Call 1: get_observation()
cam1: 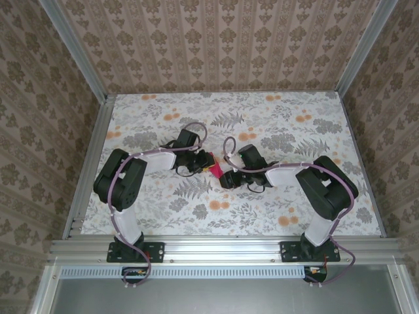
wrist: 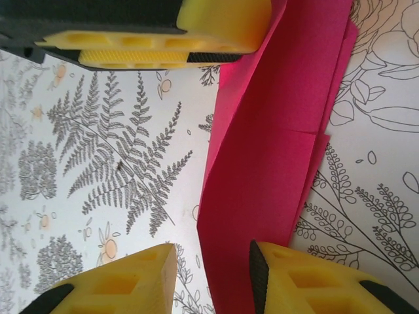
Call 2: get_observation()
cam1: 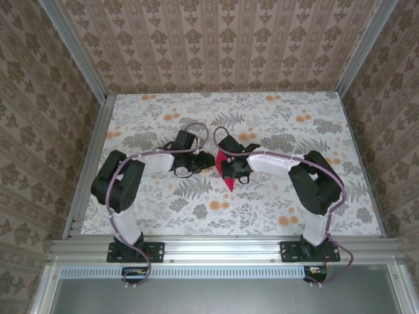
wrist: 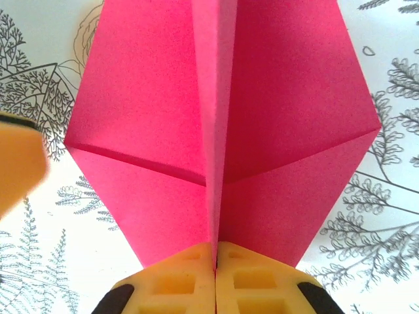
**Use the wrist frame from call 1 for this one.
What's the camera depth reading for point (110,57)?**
around 92 millimetres

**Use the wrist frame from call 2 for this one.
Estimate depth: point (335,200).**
around 94 millimetres

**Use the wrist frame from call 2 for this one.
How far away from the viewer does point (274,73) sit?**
around 85 millimetres

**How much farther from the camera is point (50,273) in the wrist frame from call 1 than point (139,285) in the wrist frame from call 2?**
118 millimetres

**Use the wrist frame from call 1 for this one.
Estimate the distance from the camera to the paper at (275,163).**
around 98 millimetres

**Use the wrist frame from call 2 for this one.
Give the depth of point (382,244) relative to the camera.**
around 96 millimetres

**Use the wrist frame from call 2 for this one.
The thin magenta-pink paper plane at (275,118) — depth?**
around 87 millimetres

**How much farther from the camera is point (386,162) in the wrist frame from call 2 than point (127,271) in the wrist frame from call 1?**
22 millimetres

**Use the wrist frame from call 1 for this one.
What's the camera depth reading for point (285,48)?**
around 94 millimetres

